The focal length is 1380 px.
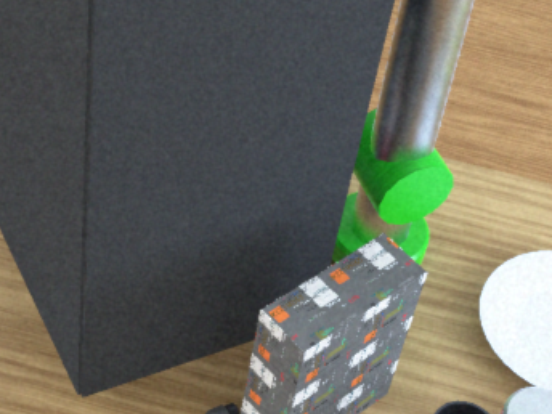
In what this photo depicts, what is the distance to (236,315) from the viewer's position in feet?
4.785

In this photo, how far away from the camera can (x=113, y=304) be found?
133.8 centimetres

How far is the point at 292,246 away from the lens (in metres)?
1.410

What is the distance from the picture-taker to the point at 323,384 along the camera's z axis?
1334 mm

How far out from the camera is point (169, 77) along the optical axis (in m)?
1.136

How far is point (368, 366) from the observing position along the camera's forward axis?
138.9 cm

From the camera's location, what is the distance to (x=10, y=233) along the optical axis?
1.526m

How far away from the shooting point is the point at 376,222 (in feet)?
5.076

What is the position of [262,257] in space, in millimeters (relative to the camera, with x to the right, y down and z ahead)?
(-14, 51, 1399)

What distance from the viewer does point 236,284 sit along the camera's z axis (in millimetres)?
1415
